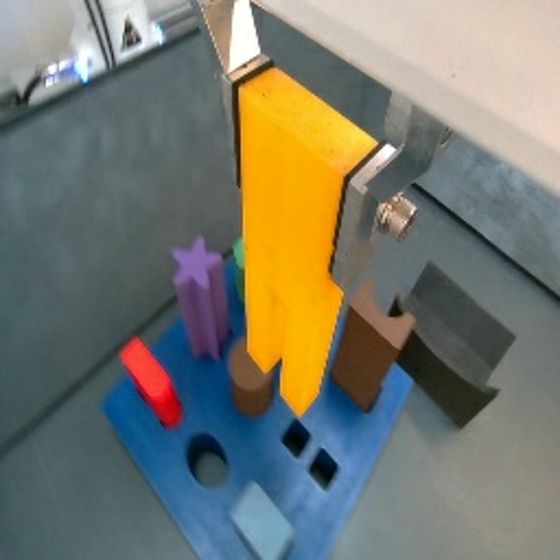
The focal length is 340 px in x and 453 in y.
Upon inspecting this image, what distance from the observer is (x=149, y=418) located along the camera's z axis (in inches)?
13.16

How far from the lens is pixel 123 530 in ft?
1.098

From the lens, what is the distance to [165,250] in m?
0.439

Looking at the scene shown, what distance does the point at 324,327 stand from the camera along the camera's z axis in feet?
0.557

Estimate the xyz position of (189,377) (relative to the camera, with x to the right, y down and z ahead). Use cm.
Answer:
(-8.7, 7.4, 35.5)

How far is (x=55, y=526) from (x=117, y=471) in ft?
0.207

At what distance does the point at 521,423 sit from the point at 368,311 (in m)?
0.265

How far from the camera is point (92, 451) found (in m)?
0.367

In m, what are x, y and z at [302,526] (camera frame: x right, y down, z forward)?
(0.026, 0.159, 0.297)

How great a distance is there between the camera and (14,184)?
0.350m

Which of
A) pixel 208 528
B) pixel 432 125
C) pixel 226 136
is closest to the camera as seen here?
pixel 432 125

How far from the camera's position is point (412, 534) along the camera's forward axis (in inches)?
13.44

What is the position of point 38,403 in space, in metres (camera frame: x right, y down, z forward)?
(-0.260, 0.101, 0.375)

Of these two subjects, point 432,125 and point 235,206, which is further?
point 235,206

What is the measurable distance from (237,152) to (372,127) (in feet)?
1.692

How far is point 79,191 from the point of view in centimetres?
38.3

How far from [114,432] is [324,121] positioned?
363 mm

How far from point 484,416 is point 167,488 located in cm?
35.6

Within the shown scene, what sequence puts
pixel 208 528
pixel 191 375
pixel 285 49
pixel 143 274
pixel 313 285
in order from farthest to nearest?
pixel 285 49, pixel 143 274, pixel 191 375, pixel 208 528, pixel 313 285

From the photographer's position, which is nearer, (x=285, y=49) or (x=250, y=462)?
(x=250, y=462)

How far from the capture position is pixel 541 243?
47.9 centimetres

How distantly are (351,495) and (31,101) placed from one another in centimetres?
67.8
